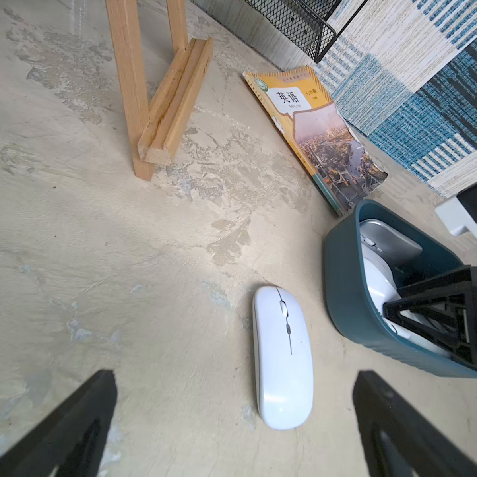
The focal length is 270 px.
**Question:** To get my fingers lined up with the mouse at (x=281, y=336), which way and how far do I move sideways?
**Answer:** 36 mm right

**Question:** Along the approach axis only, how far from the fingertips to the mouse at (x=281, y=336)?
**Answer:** 103 mm

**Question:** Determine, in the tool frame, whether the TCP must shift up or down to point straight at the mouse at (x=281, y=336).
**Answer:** down

